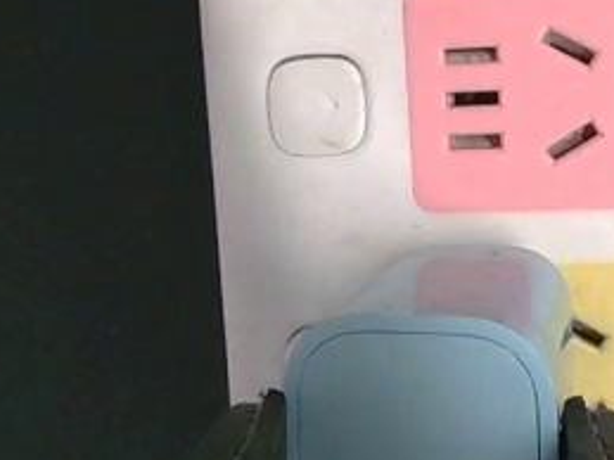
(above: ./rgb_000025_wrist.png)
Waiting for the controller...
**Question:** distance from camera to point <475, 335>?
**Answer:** 91 mm

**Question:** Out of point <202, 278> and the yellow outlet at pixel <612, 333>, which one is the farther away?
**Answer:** point <202, 278>

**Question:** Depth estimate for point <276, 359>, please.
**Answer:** 150 mm

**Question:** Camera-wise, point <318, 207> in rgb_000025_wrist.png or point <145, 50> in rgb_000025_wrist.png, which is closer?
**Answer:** point <318, 207> in rgb_000025_wrist.png

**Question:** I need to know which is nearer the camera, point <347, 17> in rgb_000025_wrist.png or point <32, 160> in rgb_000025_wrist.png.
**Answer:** point <347, 17> in rgb_000025_wrist.png

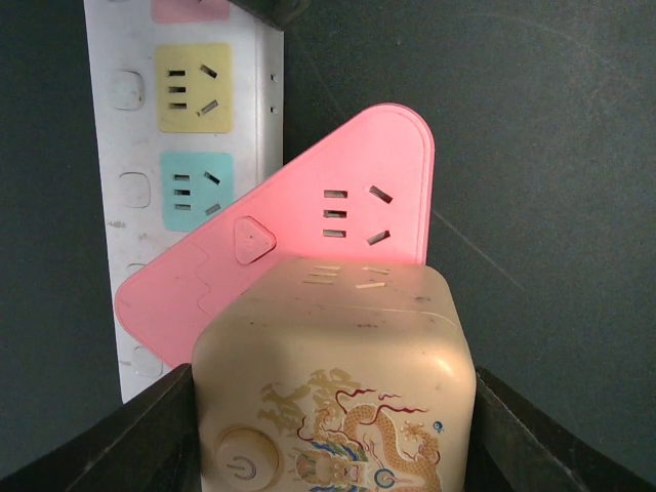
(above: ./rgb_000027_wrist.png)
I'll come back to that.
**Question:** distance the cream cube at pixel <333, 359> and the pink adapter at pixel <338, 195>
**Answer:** 65 mm

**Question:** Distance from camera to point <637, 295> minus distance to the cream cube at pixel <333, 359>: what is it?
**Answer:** 101 mm

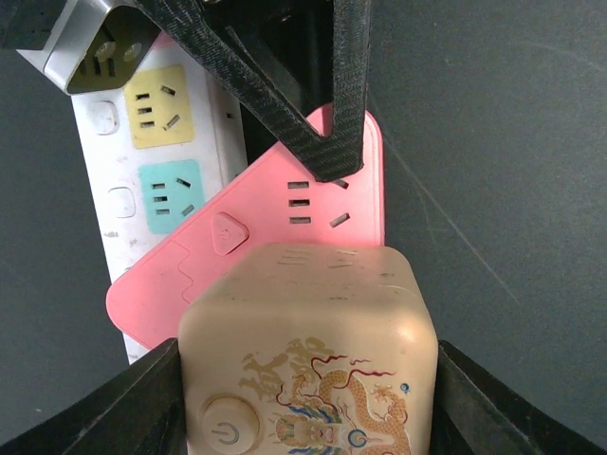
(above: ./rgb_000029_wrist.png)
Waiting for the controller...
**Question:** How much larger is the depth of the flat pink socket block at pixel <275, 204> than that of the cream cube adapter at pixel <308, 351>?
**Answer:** 60 mm

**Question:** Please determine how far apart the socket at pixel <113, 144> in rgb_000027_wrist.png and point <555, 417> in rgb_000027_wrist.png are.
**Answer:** 241 mm

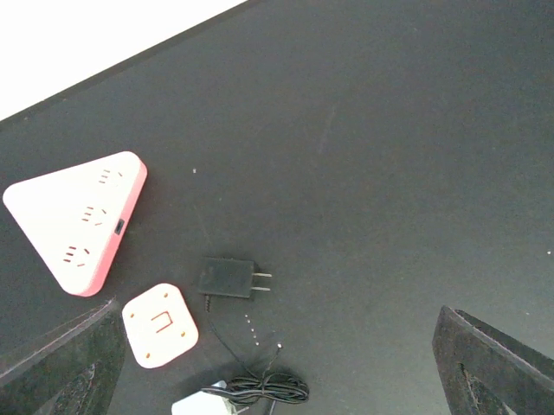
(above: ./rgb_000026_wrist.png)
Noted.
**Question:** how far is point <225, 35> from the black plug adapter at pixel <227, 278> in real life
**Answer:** 323 mm

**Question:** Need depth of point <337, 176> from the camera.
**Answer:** 355 mm

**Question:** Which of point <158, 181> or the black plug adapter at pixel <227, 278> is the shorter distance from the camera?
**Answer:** the black plug adapter at pixel <227, 278>

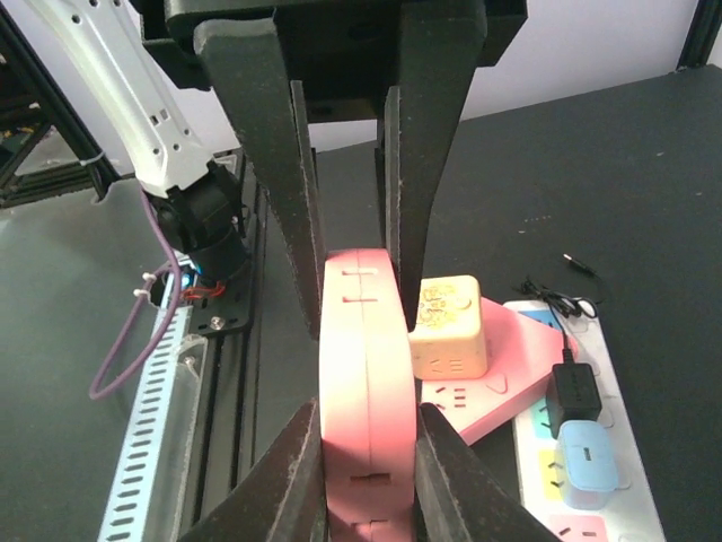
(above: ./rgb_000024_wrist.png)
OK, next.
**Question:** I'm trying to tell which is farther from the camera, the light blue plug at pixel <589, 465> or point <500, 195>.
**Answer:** point <500, 195>

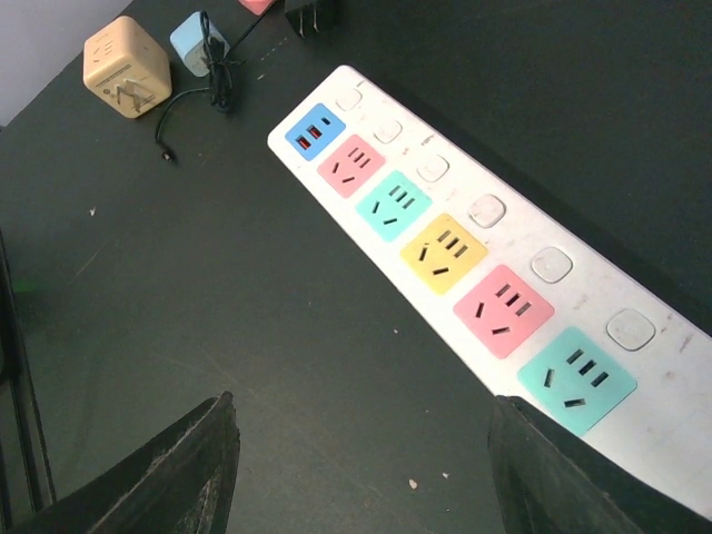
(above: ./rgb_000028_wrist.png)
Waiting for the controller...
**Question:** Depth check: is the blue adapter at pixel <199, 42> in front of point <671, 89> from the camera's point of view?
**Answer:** no

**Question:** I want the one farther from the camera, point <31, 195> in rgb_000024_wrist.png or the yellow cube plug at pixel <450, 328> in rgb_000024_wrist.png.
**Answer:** point <31, 195> in rgb_000024_wrist.png

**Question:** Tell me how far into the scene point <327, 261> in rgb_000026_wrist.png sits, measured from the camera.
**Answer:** 326 mm

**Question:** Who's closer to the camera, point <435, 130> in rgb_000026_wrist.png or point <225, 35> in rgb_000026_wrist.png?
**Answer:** point <435, 130> in rgb_000026_wrist.png

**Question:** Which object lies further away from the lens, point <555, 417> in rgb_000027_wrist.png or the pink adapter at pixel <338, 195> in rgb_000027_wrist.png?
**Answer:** point <555, 417> in rgb_000027_wrist.png

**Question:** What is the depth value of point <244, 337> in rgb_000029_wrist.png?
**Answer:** 77 mm

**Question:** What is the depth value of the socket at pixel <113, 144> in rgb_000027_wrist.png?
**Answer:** 172 mm

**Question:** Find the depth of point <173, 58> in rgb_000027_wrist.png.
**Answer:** 158 mm

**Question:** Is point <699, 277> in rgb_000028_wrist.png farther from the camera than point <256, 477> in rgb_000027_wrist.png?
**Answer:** yes

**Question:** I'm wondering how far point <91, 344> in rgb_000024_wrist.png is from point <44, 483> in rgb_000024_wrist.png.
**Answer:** 158 mm

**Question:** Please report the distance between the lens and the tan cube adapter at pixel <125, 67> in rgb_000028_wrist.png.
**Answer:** 378 mm

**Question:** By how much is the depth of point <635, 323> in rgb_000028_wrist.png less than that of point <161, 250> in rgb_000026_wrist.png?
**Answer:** 172 mm

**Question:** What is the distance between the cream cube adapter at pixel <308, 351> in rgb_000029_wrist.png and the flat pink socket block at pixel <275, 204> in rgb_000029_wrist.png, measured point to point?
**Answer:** 70 mm

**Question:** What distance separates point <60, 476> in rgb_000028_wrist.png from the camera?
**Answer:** 311 mm

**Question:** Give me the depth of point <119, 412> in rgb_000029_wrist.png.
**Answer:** 64 mm

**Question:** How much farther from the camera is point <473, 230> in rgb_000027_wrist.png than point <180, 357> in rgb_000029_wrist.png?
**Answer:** 94 mm

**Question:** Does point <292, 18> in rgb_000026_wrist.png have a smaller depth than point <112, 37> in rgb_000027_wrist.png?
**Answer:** no

